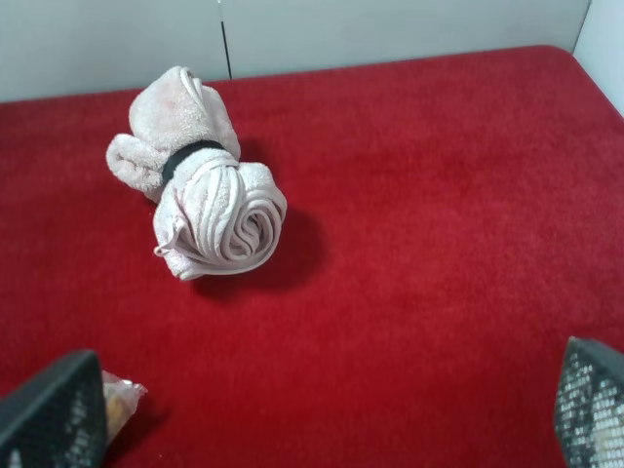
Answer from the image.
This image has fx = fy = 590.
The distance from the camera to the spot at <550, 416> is 15.1 inches.
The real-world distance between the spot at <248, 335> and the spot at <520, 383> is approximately 7.6 inches.
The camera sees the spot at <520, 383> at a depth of 15.8 inches.
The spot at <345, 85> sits 25.0 inches from the camera.
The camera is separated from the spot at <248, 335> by 17.0 inches.
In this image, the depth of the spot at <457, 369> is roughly 16.1 inches.
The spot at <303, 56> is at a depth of 25.5 inches.
